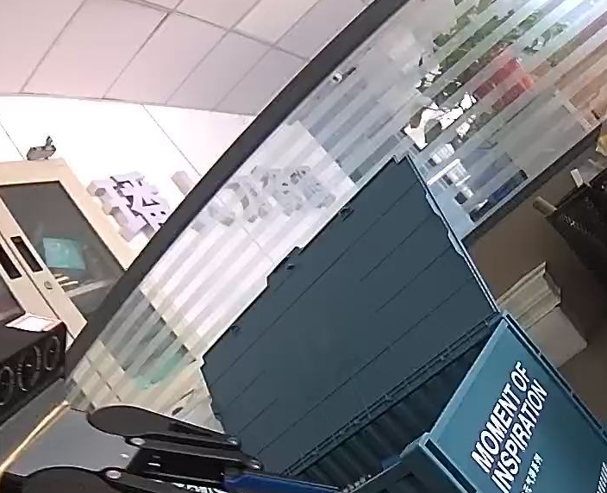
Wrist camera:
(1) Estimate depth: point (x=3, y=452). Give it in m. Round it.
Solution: 0.27 meters
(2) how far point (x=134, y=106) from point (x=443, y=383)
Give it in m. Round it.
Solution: 3.47 meters
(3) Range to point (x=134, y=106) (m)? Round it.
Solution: 3.49 meters
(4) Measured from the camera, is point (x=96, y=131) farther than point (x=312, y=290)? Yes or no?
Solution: yes
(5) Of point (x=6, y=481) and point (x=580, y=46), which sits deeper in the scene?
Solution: point (x=580, y=46)
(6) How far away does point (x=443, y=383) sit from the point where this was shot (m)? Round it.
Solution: 0.29 meters
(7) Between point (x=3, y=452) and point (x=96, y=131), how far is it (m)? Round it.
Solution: 2.95 meters
